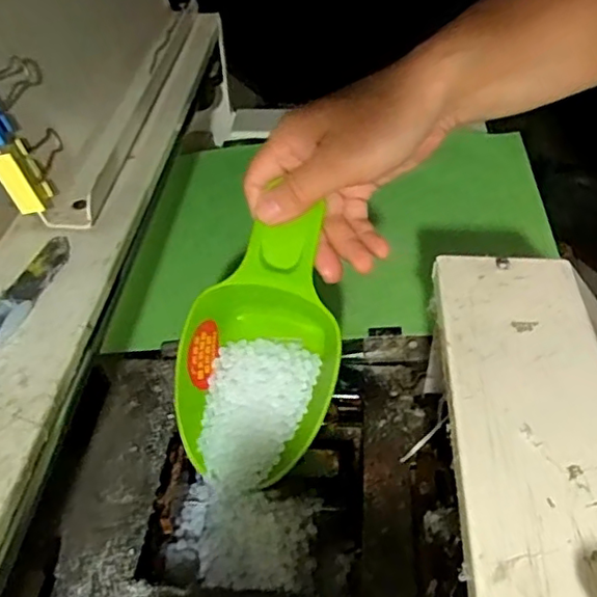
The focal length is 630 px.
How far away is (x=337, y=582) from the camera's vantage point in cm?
34.7

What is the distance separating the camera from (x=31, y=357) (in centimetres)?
32.9

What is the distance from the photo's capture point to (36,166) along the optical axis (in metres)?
0.410

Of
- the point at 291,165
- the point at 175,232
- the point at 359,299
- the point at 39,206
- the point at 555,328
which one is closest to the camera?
the point at 555,328

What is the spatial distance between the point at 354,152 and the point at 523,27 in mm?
105

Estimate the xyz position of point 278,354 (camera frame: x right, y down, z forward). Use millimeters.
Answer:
(-12, 36, 400)

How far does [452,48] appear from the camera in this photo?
325 millimetres

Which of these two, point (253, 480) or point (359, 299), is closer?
point (253, 480)

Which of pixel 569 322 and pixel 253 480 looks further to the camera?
pixel 253 480

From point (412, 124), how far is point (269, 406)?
183mm

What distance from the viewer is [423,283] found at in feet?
1.631

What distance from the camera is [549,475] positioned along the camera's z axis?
259 millimetres

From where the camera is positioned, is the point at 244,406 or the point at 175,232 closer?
the point at 244,406

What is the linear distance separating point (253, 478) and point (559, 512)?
0.177 metres

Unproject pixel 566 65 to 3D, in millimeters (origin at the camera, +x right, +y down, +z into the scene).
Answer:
(144, -125, 344)

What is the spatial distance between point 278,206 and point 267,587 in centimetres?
20.7

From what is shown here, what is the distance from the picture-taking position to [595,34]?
333mm

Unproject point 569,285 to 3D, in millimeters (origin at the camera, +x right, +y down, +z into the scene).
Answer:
(149, -7, 347)

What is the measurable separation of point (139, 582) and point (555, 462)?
22.5cm

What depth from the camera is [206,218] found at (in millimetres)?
594

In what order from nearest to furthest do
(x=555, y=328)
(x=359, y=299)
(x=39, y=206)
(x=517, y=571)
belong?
1. (x=517, y=571)
2. (x=555, y=328)
3. (x=39, y=206)
4. (x=359, y=299)

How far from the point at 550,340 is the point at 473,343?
3.9 centimetres

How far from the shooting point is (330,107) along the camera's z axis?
0.333 meters
